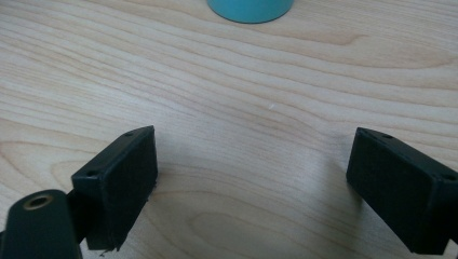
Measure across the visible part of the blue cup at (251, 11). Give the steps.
True span ≈ 4.4 cm
Edges: (214, 11), (286, 11)
Span in pixels = 286 − 214 = 72 px
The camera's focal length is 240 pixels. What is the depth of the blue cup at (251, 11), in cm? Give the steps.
Distance from the camera = focal length × true span / span in pixels = 240 × 4.4 / 72 = 14.7 cm
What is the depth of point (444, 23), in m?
0.141
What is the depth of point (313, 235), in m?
0.088
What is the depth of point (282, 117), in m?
0.112
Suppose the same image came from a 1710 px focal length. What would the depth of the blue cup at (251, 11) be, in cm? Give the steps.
Distance from the camera = focal length × true span / span in pixels = 1710 × 4.4 / 72 = 104.5 cm
